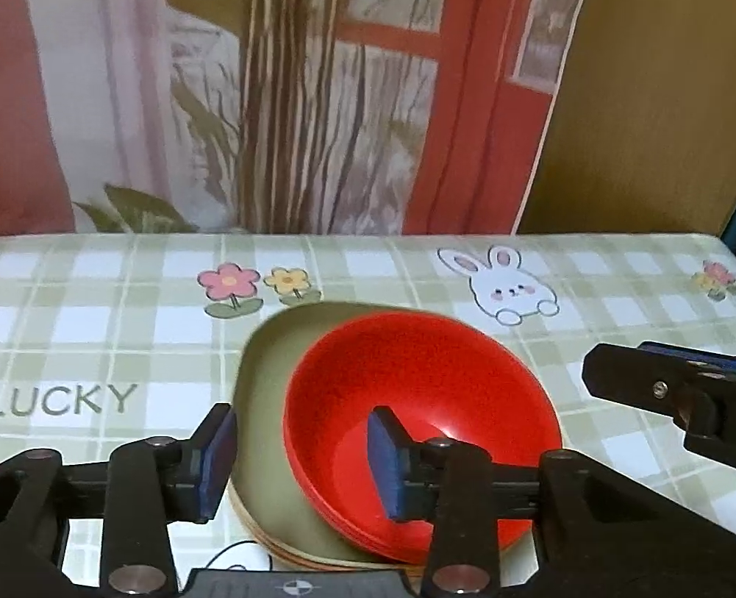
Estimate the camera's range to the surface at column 408, row 466.
A) 23 centimeters
B) 15 centimeters
C) 10 centimeters
=> C
Okay, the checked desk located at column 14, row 348 versus the surface at column 283, row 587: which one's closer to the camera?
A) the surface at column 283, row 587
B) the checked desk located at column 14, row 348
=> A
Which has the larger depth value, the surface at column 562, row 260 or the surface at column 504, row 327?
A) the surface at column 562, row 260
B) the surface at column 504, row 327
=> A
Quick one: depth of the surface at column 14, row 29?
A) 51 centimeters
B) 26 centimeters
=> B
